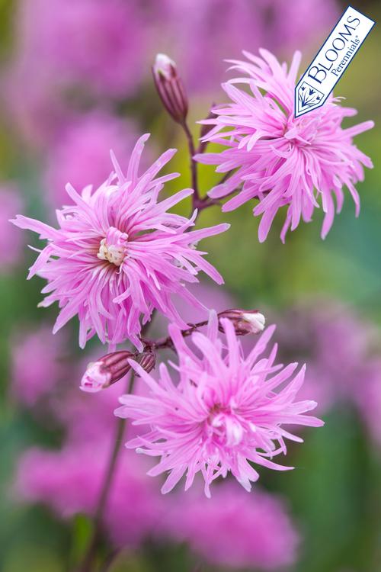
Prompt: What's the range from the camera to the flower stem seen at (x=192, y=165)? Roughly is fine. Use a full sentence.
Response: Measured from the camera, the flower stem seen at (x=192, y=165) is 0.19 m away.

Prompt: Relative to the camera, is the pointed bud tip seen at (x=170, y=88) nearer than the surface at (x=72, y=476)?
Response: yes

Prompt: Quick one: depth of the pink flower seen at (x=120, y=254)? Roughly is fine. Use a full sentence.
Response: By my estimate, the pink flower seen at (x=120, y=254) is 0.18 m from the camera.

Prompt: How much farther off is the surface at (x=132, y=466) than the surface at (x=160, y=387)? Roughly is fine. Use a full sentence.
Response: Subtracting the depth of the surface at (x=160, y=387) from that of the surface at (x=132, y=466) gives 0.10 m.

Prompt: What's the depth to the surface at (x=136, y=190)? Roughly is fine. Use a full sentence.
Response: The z-distance from the camera to the surface at (x=136, y=190) is 0.17 m.

